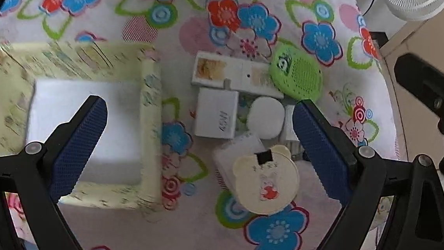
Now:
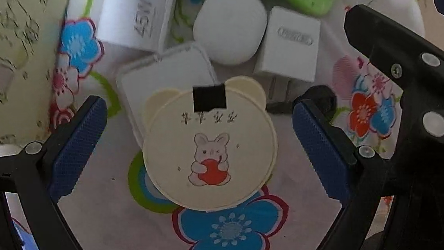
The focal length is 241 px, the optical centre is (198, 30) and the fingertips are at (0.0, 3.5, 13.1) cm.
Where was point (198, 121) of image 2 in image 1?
[260, 169]
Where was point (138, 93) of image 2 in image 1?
[226, 161]
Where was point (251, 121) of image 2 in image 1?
[285, 165]
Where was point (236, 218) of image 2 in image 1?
[279, 223]
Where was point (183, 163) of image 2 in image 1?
[255, 190]
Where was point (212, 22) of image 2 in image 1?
[257, 118]
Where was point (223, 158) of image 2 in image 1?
[274, 185]
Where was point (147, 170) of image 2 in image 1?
[237, 198]
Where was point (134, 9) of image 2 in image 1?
[217, 117]
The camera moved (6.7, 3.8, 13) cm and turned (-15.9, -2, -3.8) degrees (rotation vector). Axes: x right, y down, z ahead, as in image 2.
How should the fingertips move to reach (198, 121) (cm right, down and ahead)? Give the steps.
In image 1: (260, 169)
Lens distortion: too large to triangulate
Depth ≈ 12.2 cm
Right of the camera ≈ 0.0 cm
Down from the camera ≈ 4.8 cm
Offset = (right, down, depth) − fingertips = (0.0, 4.8, 12.2) − (0.0, 3.5, 13.1) = (0.0, 1.3, -0.9) cm
Between the fingers? maybe
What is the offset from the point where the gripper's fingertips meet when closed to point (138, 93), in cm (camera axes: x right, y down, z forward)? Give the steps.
In image 1: (226, 161)
Lens distortion: large, but it mostly cancels out here
Without the rotation = (226, 161) rotated by (15.9, 2, 3.8) degrees = (226, 86)
Disparity in x = 226 − 138 = 88 px
Pixels from centre = 226 − 198 = 28 px
Depth = (focal length × move right − pixels from centre × move ahead) ÷ disparity = (241 × 6.7 − 28 × 13) ÷ 88 = (1614.7 − 364) ÷ 88 = 1250.7 ÷ 88 = 14.2 cm
Right of the camera ≈ -3.7 cm
Down from the camera ≈ 3.9 cm
Offset = (right, down, depth) − fingertips = (-3.7, 3.9, 14.2) − (0.0, 3.5, 13.1) = (-3.7, 0.4, 1.1) cm
Between the fingers? maybe
